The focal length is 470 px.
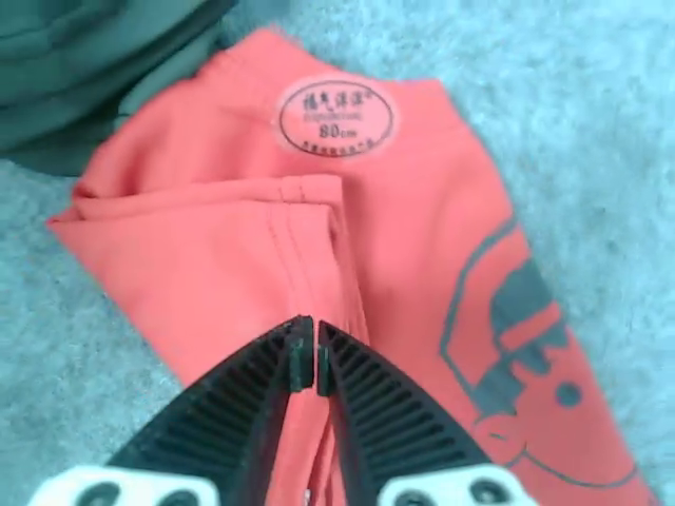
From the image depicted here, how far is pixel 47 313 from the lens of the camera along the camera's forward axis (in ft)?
0.563

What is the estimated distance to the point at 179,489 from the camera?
0.232 ft

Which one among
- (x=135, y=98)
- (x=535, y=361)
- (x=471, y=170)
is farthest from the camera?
(x=535, y=361)

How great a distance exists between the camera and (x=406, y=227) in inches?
6.36

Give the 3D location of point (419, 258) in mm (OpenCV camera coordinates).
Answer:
(25, 2, 165)

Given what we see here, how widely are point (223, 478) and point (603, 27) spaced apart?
17.8cm

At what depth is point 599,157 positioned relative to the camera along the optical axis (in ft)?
0.575

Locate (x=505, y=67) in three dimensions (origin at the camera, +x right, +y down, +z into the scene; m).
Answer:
(0.054, -0.064, 0.164)

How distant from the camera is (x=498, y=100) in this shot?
166 mm

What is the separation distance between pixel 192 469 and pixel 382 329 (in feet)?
0.321

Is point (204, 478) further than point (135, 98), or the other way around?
point (135, 98)

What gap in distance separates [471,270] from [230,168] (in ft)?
0.294

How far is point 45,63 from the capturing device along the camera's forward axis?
0.401 feet

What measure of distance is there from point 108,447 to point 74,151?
0.382 feet

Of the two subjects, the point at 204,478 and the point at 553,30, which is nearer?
the point at 204,478

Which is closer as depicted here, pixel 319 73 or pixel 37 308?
pixel 319 73

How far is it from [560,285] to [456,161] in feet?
0.232

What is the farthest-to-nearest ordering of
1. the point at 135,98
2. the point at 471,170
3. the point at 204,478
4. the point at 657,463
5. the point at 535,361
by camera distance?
the point at 657,463
the point at 535,361
the point at 471,170
the point at 135,98
the point at 204,478

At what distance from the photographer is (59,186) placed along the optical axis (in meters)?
0.160

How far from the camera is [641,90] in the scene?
17.0 centimetres

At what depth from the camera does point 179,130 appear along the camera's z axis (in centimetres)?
14.0

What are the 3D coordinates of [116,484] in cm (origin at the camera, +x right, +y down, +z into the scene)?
(-3.4, 3.4, 7.1)

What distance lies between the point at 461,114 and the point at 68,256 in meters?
0.146
